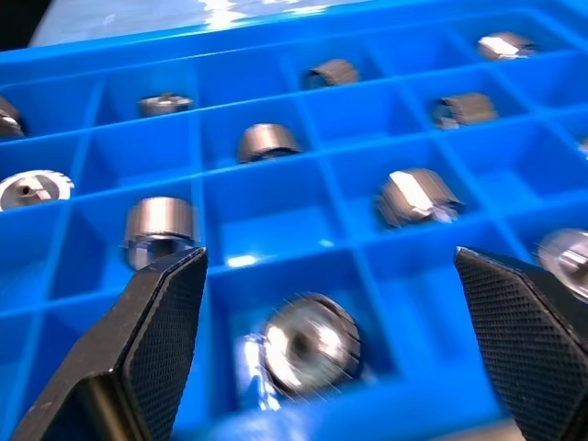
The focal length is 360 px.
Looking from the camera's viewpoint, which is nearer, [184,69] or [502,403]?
[502,403]

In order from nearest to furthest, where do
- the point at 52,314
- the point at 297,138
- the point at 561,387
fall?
the point at 561,387
the point at 52,314
the point at 297,138

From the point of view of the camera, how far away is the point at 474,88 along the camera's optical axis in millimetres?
197

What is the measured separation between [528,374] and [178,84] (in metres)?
0.20

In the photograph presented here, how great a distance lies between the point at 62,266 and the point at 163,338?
0.290 feet

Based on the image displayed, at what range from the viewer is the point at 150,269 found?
8.0 cm

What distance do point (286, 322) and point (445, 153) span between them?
0.11m

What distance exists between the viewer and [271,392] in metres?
0.13

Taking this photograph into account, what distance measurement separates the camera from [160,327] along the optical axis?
0.07 meters

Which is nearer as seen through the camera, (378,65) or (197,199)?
(197,199)

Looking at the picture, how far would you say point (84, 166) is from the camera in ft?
0.55

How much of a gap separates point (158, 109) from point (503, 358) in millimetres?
191

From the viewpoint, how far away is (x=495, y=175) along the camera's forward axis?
18.9cm

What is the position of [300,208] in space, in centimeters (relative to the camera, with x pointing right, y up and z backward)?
(0.6, 0.6, -17.9)

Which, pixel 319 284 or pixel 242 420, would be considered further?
pixel 319 284

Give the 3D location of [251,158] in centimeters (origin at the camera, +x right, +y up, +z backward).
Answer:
(-1.7, 2.9, -17.0)

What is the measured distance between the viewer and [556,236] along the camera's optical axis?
0.15 meters

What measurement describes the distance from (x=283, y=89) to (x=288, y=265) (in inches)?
4.86

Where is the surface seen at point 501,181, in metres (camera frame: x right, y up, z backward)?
(0.110, 0.021, -0.187)

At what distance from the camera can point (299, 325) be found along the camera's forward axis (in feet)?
0.43

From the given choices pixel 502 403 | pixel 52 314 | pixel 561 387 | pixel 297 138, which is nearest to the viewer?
pixel 561 387

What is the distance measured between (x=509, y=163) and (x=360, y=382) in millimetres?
139

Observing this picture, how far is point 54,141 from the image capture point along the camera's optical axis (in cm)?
17.3
